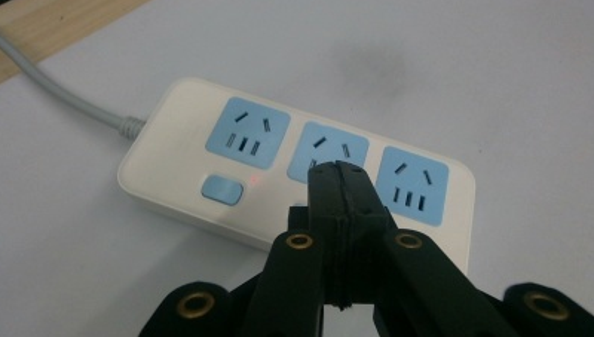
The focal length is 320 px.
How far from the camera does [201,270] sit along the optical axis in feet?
0.531

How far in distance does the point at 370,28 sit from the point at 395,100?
6.4cm

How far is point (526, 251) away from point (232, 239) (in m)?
0.162

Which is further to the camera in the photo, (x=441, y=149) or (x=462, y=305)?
(x=441, y=149)

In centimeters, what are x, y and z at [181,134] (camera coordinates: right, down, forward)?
(-5.6, -1.7, 15.9)

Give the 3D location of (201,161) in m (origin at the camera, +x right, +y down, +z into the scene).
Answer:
(-0.045, -0.003, 0.154)

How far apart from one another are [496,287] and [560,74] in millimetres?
170

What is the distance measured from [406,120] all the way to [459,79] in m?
0.057

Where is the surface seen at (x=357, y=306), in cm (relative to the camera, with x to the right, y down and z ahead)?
(3.0, 6.8, 15.9)

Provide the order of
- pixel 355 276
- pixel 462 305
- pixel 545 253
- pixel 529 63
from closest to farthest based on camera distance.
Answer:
pixel 462 305 < pixel 355 276 < pixel 545 253 < pixel 529 63

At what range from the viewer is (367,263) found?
0.261 feet

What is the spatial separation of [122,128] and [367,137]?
12.7cm

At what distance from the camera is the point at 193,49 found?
0.219 metres

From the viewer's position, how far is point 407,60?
226 millimetres

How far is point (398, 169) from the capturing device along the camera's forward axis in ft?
0.516

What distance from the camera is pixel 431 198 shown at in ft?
0.500

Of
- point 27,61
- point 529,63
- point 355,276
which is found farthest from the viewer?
point 529,63

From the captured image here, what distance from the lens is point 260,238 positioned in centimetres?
14.3

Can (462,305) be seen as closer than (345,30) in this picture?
Yes

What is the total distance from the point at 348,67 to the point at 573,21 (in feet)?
0.648

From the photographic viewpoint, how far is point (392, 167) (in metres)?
0.157

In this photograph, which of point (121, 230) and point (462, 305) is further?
point (121, 230)

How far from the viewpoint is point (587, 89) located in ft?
0.738
